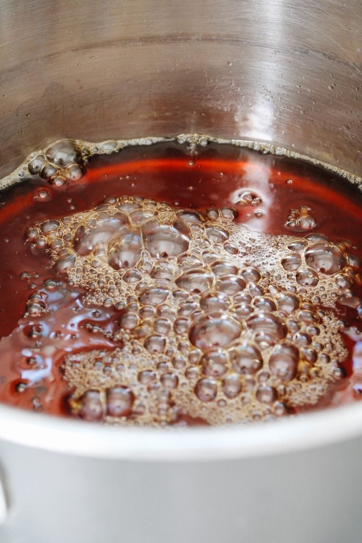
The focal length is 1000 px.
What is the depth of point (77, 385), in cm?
42.2
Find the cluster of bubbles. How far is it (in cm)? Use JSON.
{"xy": [58, 163], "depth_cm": 51.7}
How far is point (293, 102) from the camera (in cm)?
53.2
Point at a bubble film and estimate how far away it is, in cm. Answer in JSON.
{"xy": [197, 312], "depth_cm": 44.8}
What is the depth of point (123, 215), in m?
0.49
